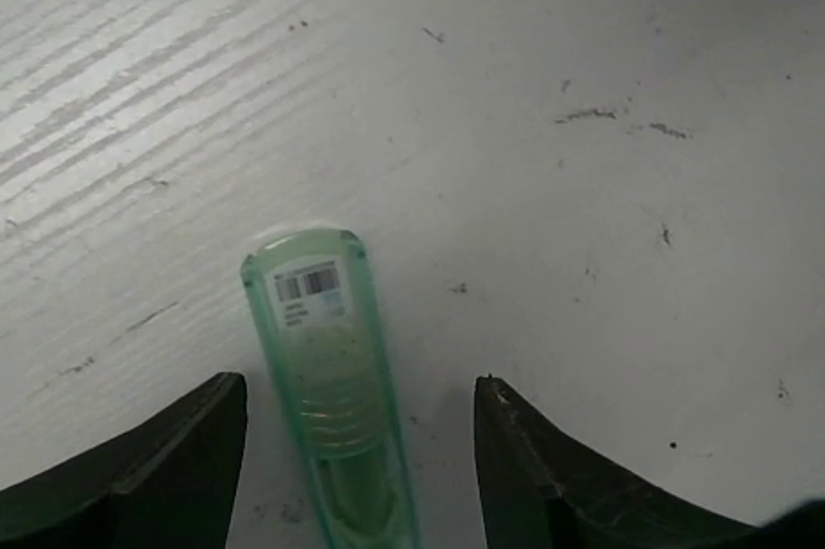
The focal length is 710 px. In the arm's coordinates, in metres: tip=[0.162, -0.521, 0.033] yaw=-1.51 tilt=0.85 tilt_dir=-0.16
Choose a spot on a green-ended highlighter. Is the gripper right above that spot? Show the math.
Green-ended highlighter: pixel (310, 287)
Spot straight below the gripper: (354, 389)
Offset right in the image ≈ -0.010 m
Offset up in the image ≈ 0.023 m
Image right, in the arm's axes = (cos(yaw), sin(yaw)) = (cos(-1.51), sin(-1.51)) = (0.061, -0.998)
Image up, in the arm's axes = (-sin(yaw), cos(yaw)) = (0.998, 0.061)
Move = offset right × image right + offset up × image up = -0.010 × (0.061, -0.998) + 0.023 × (0.998, 0.061) = (0.022, 0.011) m
Goal = tip + move = (0.162, -0.521) + (0.022, 0.011) = (0.184, -0.510) m
Length of the move = √(0.022² + 0.011²) = 0.025 m
Lined up (within 0.02 m)? 0.025 ≥ 0.02, so no
